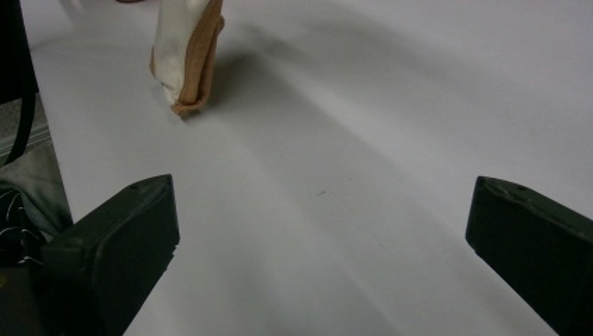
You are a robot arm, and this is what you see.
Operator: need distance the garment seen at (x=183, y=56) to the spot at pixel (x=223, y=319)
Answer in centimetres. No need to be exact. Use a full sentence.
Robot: As the crow flies, the garment seen at (x=183, y=56) to the spot at pixel (x=223, y=319) is 15 centimeters.
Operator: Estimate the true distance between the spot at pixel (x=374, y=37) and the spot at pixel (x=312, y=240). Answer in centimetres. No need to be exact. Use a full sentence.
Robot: The actual distance between the spot at pixel (x=374, y=37) and the spot at pixel (x=312, y=240) is close to 21 centimeters.
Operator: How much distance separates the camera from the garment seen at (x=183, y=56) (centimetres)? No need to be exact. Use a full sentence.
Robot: Seen from the camera, the garment seen at (x=183, y=56) lies at a depth of 19 centimeters.
